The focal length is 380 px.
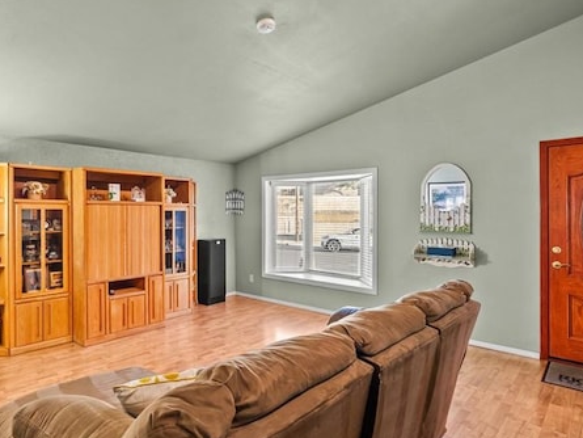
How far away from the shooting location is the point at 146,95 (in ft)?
11.7

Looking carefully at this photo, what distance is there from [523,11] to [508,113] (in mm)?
993

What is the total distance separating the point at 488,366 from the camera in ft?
12.7

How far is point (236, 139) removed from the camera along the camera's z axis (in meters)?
5.31

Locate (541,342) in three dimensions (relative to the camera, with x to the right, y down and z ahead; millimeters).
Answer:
(2417, 1206, 4101)

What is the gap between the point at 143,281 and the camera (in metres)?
4.62

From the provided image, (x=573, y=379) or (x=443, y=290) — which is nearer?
(x=443, y=290)

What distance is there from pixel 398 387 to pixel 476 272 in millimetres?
3170

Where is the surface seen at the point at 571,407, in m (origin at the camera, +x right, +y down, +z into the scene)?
(2.04, 1.38, 3.13)

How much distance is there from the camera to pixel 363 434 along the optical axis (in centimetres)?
150

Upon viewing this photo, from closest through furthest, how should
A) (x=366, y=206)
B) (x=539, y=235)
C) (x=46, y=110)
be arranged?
(x=46, y=110), (x=539, y=235), (x=366, y=206)

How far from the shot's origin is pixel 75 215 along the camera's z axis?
13.2 ft

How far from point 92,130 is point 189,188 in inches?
64.4

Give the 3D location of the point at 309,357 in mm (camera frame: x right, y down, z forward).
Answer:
(53, 449, 1271)

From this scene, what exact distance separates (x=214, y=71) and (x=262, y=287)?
148 inches

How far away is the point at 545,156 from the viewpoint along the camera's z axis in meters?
4.03

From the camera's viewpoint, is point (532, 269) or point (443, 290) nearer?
point (443, 290)

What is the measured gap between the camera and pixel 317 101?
457cm

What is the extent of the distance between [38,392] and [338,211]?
4.32 meters

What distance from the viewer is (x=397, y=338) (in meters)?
1.70

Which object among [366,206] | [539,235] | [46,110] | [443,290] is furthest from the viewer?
[366,206]

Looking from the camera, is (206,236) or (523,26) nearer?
(523,26)

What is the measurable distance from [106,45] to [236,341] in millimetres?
3191
